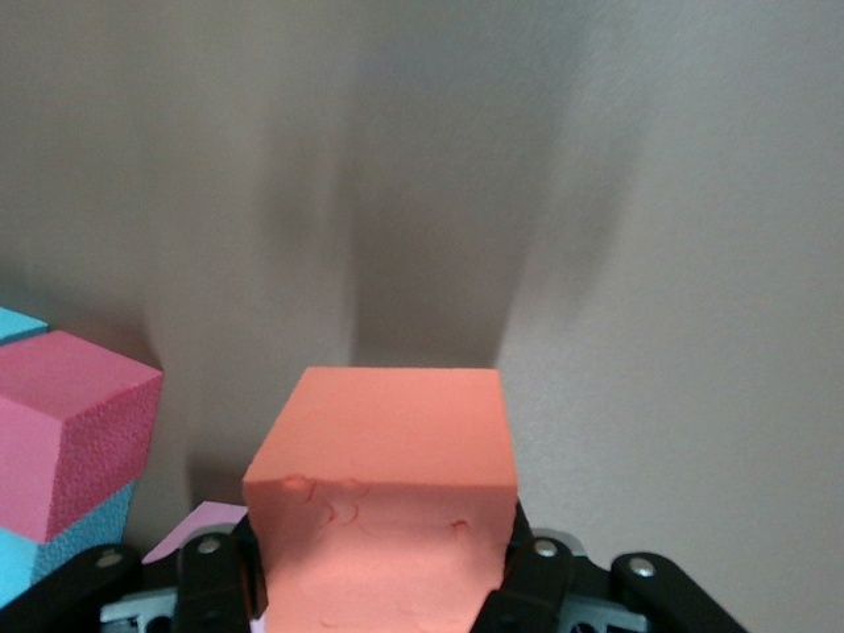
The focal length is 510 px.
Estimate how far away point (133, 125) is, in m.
0.22
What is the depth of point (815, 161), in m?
0.19
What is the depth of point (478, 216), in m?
0.21
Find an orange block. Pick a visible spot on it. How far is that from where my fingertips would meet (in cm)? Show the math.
Where the fingertips would meet: at (394, 515), depth ≈ 16.4 cm
Orange block: at (379, 482), depth ≈ 10.8 cm
Forward = object depth - fingertip depth = 10.8 - 16.4 = -5.6 cm
Right of the fingertips ≈ 0.0 cm
Down from the fingertips ≈ -2.8 cm
Straight-line distance = √(forward² + right² + down²) = √((-5.6)² + 0.0² + (-2.8)²) = 6.3 cm
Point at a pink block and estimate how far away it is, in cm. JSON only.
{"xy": [77, 401], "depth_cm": 20.9}
